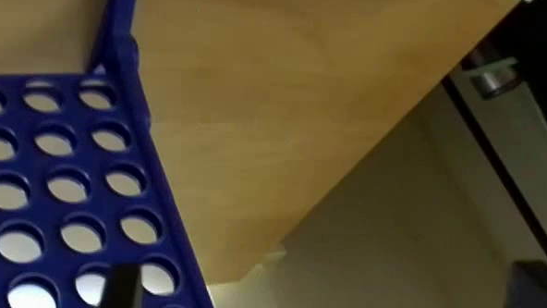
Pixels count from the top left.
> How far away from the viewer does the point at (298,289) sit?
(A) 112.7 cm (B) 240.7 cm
(A)
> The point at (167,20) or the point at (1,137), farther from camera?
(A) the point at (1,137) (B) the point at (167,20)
(B)
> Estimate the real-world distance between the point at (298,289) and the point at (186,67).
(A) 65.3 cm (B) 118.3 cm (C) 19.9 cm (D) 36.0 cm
(A)
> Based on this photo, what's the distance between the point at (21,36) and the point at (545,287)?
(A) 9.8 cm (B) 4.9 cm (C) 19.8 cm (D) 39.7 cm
(D)
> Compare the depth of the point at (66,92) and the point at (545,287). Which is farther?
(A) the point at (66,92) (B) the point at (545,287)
(A)
